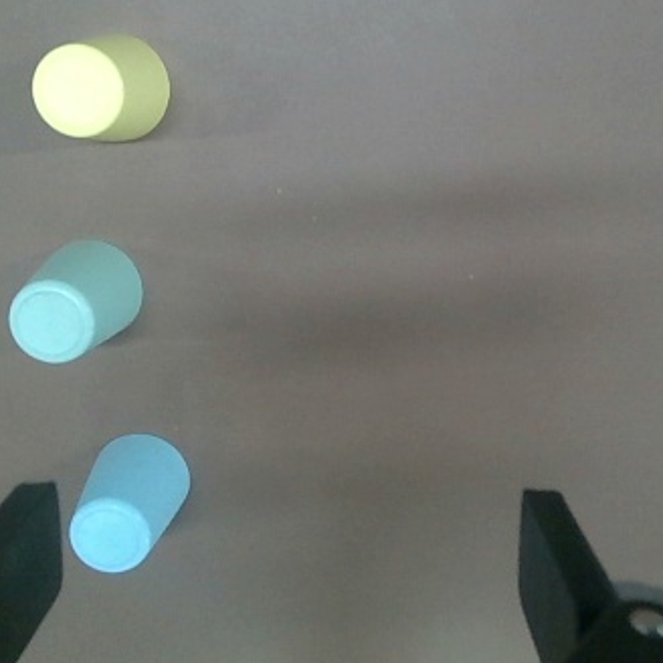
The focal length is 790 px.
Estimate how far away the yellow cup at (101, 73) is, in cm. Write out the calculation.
True size ≈ 6.5 cm
Endpoints: (101, 37), (101, 140)
Size in the image = 140 - 37 = 103 px
Depth = focal length · true size / size in the image = 790 · 6.5 / 103 = 49.9 cm
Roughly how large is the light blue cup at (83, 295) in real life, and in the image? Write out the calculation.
True size ≈ 9.7 cm
Endpoints: (27, 352), (124, 255)
Size in the image = √((124 - 27)² + (352 - 255)²) = 137 px
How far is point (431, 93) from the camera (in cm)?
55.4
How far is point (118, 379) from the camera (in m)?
0.597
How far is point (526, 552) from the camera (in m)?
0.153
